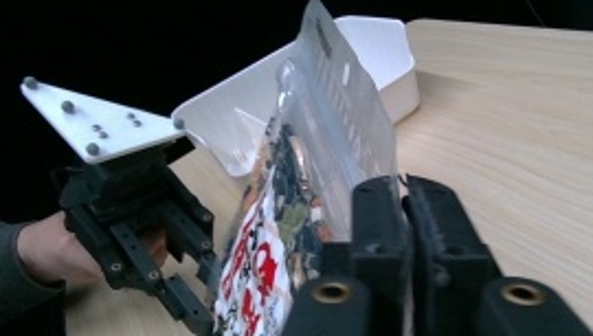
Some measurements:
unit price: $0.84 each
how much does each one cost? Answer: each one costs $0.84.
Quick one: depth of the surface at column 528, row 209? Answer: 32.4 cm
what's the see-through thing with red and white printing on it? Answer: a plastic bag
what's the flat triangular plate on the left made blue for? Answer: it's not blue, it's white
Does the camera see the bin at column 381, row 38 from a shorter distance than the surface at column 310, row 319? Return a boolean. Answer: false
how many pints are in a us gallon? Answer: there are 8 pints in a us gallon.
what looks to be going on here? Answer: someone is handling a plastic bag with two black grippers, near an open white container.
